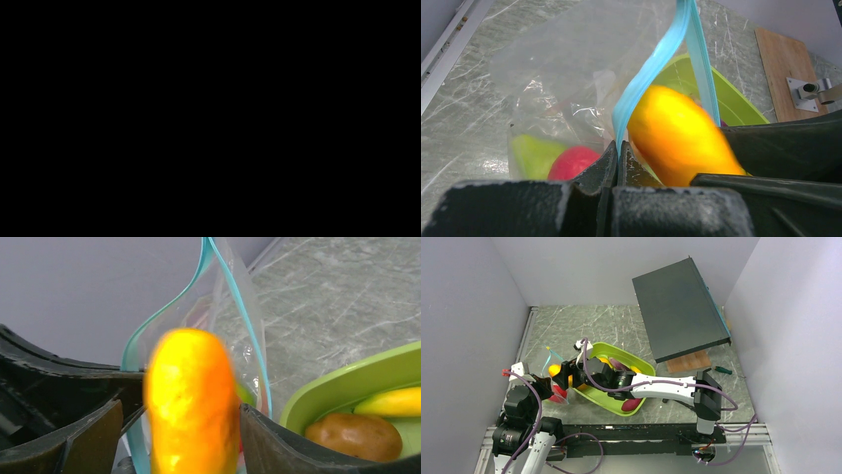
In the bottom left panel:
What's the forward offset of the banana located at 399,401 from the fingertips along the tool axis, in millimetres? Roughly is fine.
Answer:
73
What's the lateral misalignment of the banana located at 399,401 relative to the jaws, in millimetres? Roughly is fine. Count left as positive.
Answer:
-232
